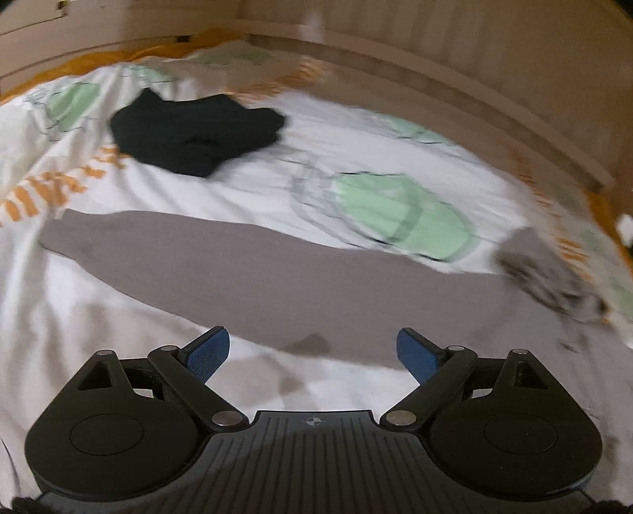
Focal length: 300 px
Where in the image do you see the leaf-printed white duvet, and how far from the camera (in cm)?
(x=119, y=328), 17.4 cm
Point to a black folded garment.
(x=194, y=131)
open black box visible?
No
